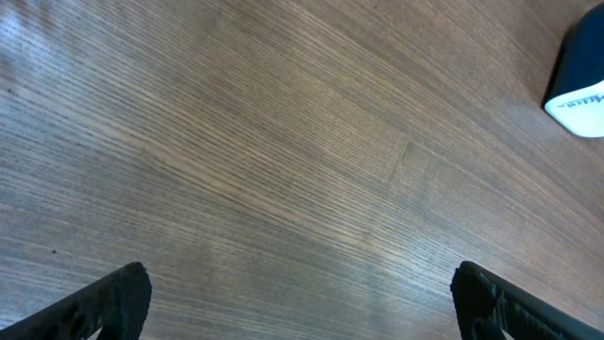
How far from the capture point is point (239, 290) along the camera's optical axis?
195mm

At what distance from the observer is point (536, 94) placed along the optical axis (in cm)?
30.3

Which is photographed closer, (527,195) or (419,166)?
(419,166)

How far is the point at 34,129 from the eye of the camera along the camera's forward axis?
6.02 inches

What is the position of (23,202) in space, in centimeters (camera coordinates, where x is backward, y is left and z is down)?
(-15.2, 14.1, 1.6)

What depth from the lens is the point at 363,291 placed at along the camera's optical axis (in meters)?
0.232

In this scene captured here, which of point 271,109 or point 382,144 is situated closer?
point 271,109

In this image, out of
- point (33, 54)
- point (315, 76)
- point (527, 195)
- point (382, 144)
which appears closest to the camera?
point (33, 54)

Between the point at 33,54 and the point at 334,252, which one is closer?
the point at 33,54

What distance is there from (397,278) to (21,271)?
0.238 metres

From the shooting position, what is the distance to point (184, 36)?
7.02 inches

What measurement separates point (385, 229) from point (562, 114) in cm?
23.0

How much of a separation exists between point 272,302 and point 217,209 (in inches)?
2.90

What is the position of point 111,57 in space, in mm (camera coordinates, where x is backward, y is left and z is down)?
(-165, 104, -62)

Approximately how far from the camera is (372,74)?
22.9 cm

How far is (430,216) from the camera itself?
25.5 cm

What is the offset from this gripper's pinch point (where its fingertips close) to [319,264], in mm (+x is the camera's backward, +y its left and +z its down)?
(-121, -13, 33)

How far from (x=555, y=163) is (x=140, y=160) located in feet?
1.268

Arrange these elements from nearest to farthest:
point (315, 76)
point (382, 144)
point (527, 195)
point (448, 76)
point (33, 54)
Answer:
point (33, 54) → point (315, 76) → point (382, 144) → point (448, 76) → point (527, 195)

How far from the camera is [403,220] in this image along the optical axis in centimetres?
24.4

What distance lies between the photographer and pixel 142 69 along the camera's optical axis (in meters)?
0.170

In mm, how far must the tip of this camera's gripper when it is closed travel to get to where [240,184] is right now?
108

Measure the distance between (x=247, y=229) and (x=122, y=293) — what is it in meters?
0.116

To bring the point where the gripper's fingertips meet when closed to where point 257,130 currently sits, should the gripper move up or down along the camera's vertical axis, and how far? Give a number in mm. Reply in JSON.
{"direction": "up", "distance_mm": 59}

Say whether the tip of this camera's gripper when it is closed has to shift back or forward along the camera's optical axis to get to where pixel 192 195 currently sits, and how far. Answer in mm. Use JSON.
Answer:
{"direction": "forward", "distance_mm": 88}

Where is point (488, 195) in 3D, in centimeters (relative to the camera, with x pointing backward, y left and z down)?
(-28.1, -17.1, 2.4)

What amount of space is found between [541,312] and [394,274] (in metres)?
0.188
